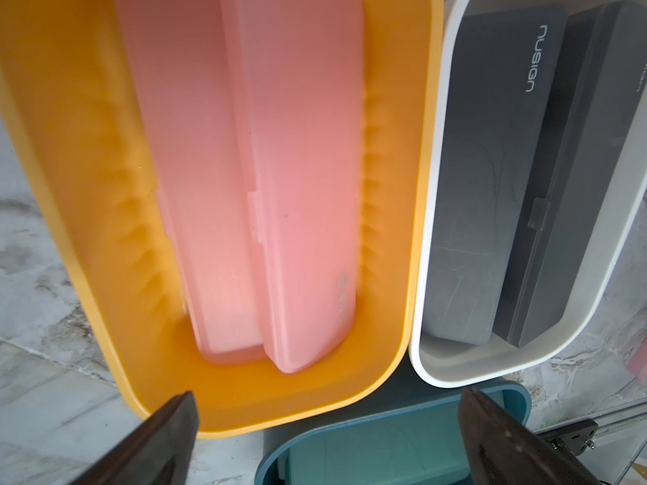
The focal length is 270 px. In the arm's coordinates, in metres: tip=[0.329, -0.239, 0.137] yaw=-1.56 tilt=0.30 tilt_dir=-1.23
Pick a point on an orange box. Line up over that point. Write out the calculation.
Orange box: at (70, 168)
Spot straight below the gripper: (290, 289)
Offset right in the image ~ -0.091 m
Offset up in the image ~ 0.071 m
Image right, in the arm's axes = (cos(yaw), sin(yaw)) = (cos(-1.56), sin(-1.56)) = (0.011, -1.000)
Image up, in the arm's axes = (-sin(yaw), cos(yaw)) = (1.000, 0.011)
Move = offset right * image right + offset up * image up = -0.091 * (0.011, -1.000) + 0.071 * (1.000, 0.011) = (0.070, 0.092) m
Target = tip + move = (0.329, -0.239) + (0.070, 0.092) = (0.399, -0.147) m
Length of the move = sqrt(0.070**2 + 0.092**2) = 0.116 m
Lined up before moving (within 0.02 m)? 0.116 >= 0.02, so no
